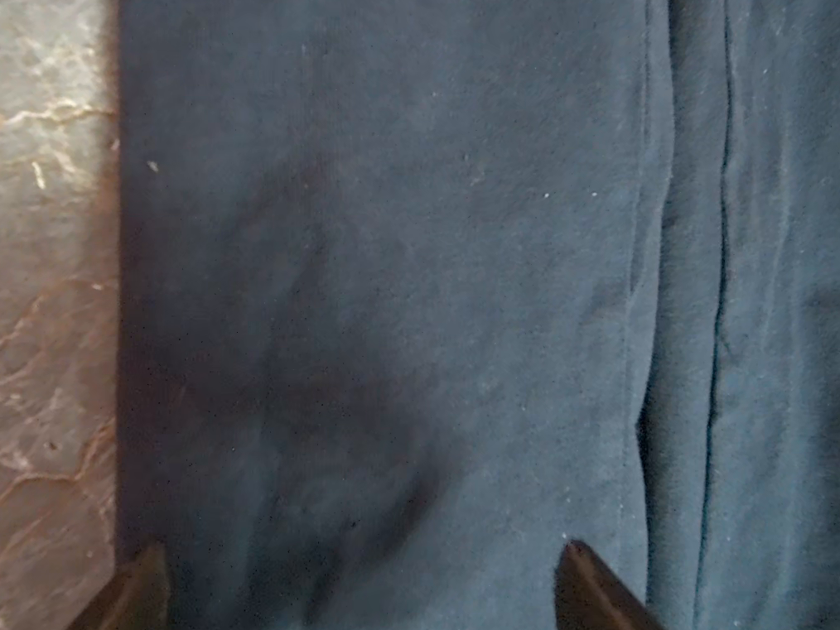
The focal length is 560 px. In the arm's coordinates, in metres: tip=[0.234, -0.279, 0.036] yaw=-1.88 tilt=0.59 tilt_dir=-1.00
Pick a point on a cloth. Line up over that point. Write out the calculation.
Cloth: at (518, 18)
Where the gripper would land: (308, 512)
Gap right in the image ~ 0.041 m
Gap up in the image ~ 0.097 m
Image right, in the arm's axes = (cos(yaw), sin(yaw)) = (cos(-1.88), sin(-1.88)) = (-0.304, -0.953)
Image up, in the arm's axes = (-sin(yaw), cos(yaw)) = (0.953, -0.304)
Move = gap right * image right + gap up * image up = 0.041 * (-0.304, -0.953) + 0.097 * (0.953, -0.304) = (0.080, -0.069) m
Target = tip + move = (0.234, -0.279) + (0.080, -0.069) = (0.314, -0.348) m
Distance to move = sqrt(0.080**2 + (-0.069)**2) = 0.106 m
Lined up before the move (within 0.02 m)? 0.106 >= 0.02, so no
